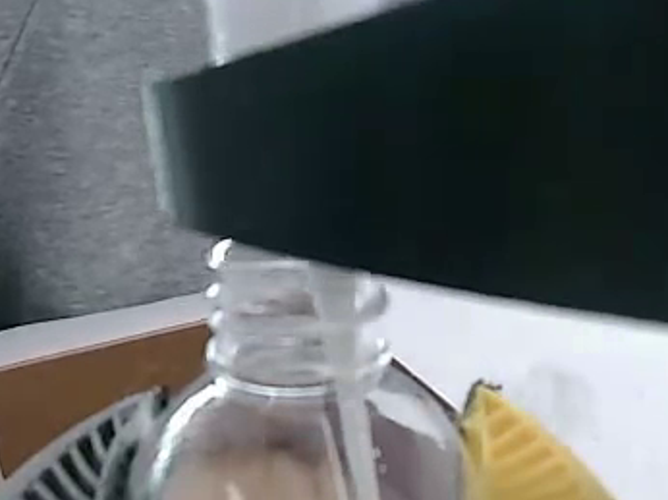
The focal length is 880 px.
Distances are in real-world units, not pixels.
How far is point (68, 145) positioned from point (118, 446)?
0.365m

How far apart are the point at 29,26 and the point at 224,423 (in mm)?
361

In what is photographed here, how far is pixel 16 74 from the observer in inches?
16.32

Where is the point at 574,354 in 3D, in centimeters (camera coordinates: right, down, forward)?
(10.3, 4.5, 39.4)

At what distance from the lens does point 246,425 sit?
95 mm

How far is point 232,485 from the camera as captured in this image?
9.4 centimetres

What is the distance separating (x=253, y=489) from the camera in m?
0.093

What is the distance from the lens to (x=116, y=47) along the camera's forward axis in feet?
1.438

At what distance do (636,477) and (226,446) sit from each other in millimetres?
270

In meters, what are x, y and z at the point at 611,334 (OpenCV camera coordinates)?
(0.123, 0.038, 0.410)

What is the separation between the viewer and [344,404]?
0.095 meters

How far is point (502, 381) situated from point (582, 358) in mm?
43

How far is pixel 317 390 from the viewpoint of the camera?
94 millimetres

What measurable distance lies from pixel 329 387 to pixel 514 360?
11.89 inches

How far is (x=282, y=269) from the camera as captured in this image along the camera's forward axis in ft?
0.301

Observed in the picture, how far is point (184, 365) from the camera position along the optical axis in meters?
0.340

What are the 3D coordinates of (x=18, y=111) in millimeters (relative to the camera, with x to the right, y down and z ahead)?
(-157, -69, 423)
